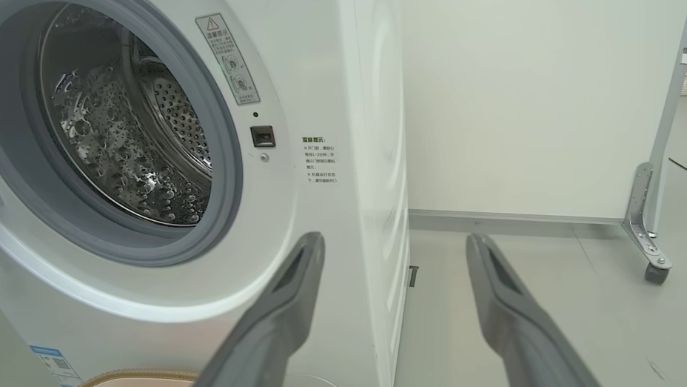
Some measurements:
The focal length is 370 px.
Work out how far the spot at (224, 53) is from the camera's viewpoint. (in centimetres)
I'd say 34.2 centimetres.
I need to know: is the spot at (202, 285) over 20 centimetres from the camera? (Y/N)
Y.
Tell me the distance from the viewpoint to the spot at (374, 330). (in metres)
It's roughly 0.421 metres from the lens.
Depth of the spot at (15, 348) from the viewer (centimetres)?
Around 78.6 centimetres.
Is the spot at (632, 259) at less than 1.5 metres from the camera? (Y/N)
Y.
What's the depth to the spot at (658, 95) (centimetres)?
72.4 centimetres from the camera.
